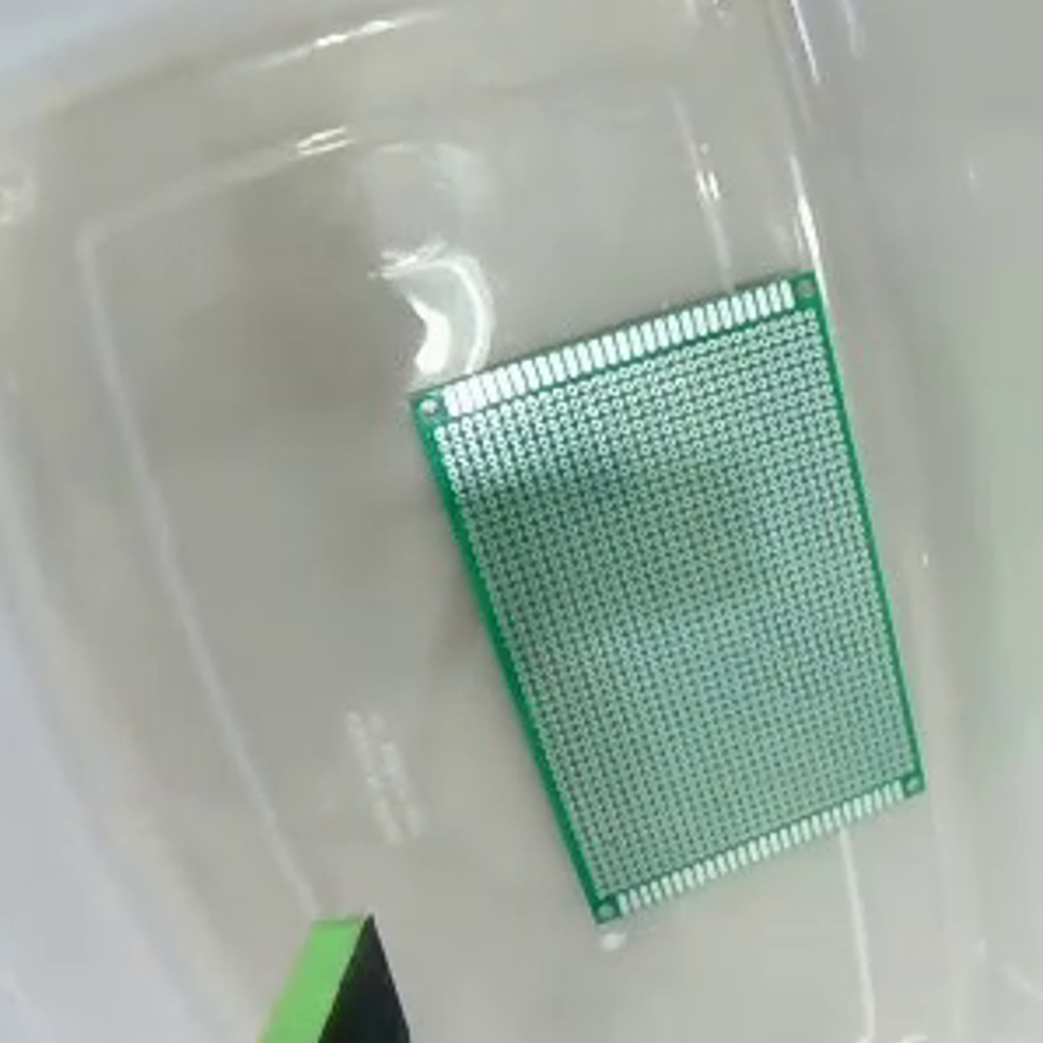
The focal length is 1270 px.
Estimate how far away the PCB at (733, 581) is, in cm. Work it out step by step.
Actual size: about 8.0 cm
Opposite edges: (501, 662), (868, 535)
Size in pixels = sqrt((868 - 501)^2 + (662 - 535)^2) = 388 px
Distance from the camera = focal length * actual size / size in pixels = 1270 * 8.0 / 388 = 26.2 cm
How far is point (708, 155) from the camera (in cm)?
23.2
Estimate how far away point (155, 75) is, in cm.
19.6
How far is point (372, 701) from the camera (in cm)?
24.1
